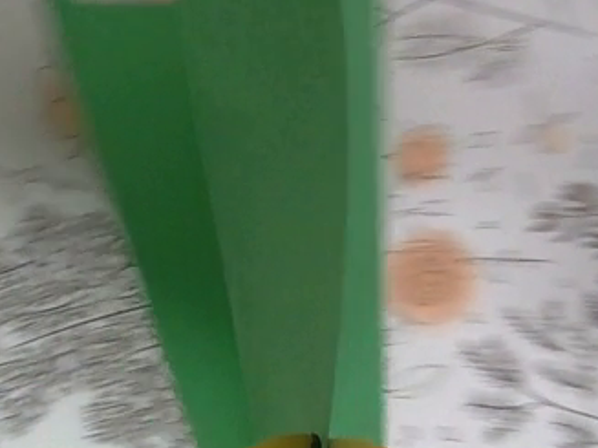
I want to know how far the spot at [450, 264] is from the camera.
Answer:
roughly 224 mm
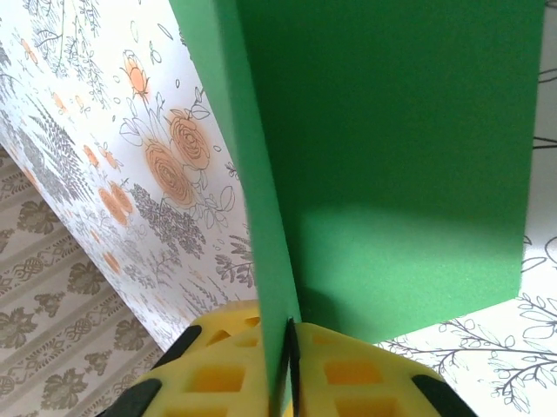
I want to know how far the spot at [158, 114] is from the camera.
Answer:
roughly 158 mm
